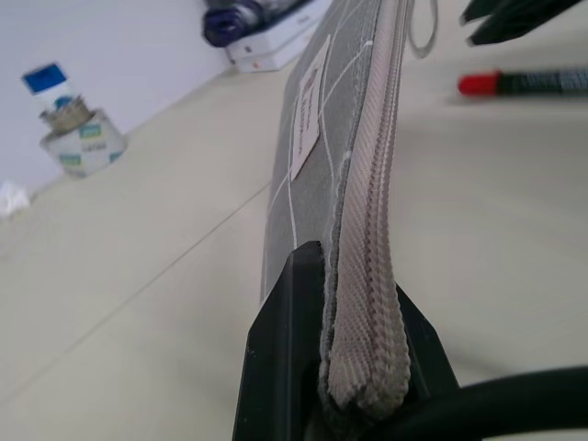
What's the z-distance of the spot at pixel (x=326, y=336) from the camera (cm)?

about 6.2 centimetres

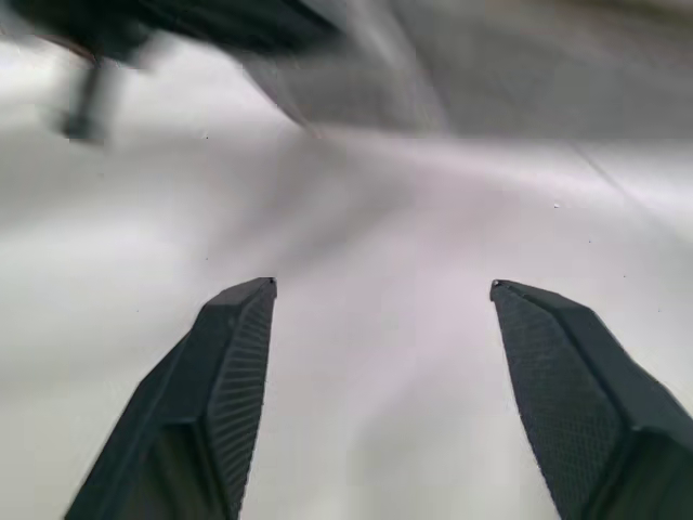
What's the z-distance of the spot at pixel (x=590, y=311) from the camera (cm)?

about 7.6 centimetres

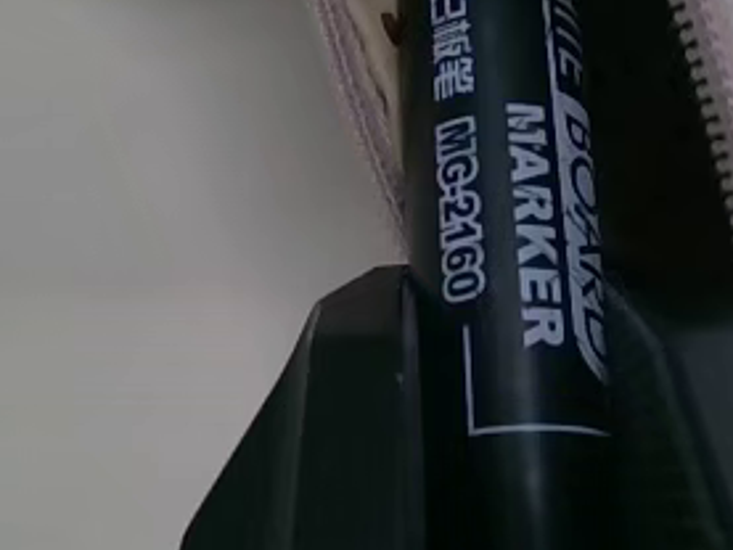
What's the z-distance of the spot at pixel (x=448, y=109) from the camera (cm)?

about 9.6 centimetres

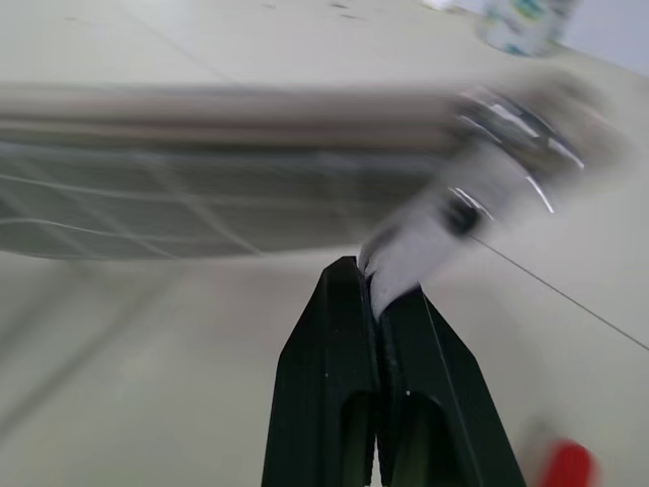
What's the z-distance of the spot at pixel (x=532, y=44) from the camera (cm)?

about 48.6 centimetres

